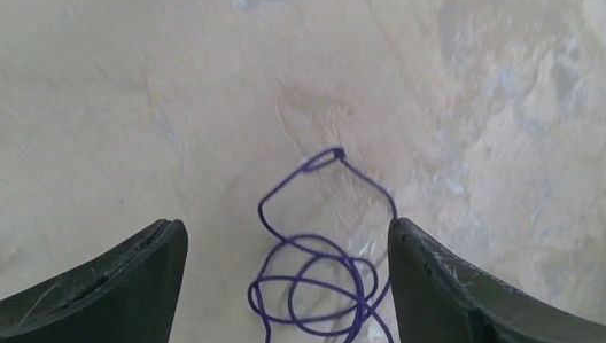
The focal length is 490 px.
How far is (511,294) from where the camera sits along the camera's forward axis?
3.53 inches

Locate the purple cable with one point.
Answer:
(311,287)

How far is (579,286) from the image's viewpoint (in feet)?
0.80

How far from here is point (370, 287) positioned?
0.22 m

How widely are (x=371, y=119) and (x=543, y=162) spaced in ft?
0.31

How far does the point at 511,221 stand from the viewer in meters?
0.24

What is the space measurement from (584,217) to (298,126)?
15.5cm

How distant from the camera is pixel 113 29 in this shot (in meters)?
0.22

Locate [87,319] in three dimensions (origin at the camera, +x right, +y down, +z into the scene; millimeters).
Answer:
(-36, 25, 84)

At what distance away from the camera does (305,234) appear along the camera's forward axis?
0.729 feet

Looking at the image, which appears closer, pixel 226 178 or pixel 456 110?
pixel 226 178

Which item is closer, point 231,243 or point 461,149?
point 231,243

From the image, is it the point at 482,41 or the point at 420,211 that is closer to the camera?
the point at 420,211

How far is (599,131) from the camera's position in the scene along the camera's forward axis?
26.2 cm

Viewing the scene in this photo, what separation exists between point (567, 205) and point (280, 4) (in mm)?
178

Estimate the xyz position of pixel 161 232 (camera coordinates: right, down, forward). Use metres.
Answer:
(-0.037, 0.016, 0.129)

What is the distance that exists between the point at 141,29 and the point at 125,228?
0.297 ft

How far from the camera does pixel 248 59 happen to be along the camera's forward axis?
0.23m
